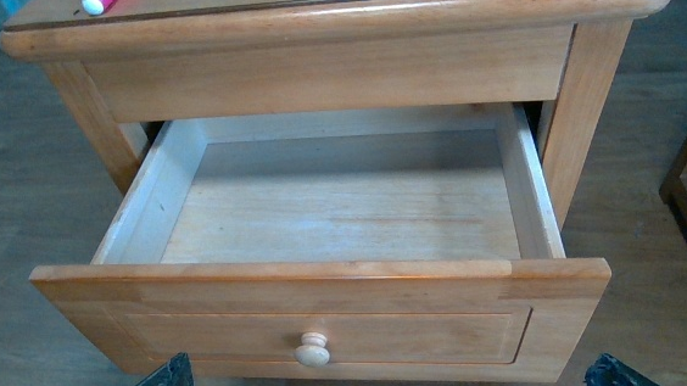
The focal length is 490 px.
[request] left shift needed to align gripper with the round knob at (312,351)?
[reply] yes
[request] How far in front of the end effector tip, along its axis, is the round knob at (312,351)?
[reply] About 0.182 meters.
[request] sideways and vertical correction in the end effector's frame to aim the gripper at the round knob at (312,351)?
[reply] Left 0.030 meters, down 0.154 meters.
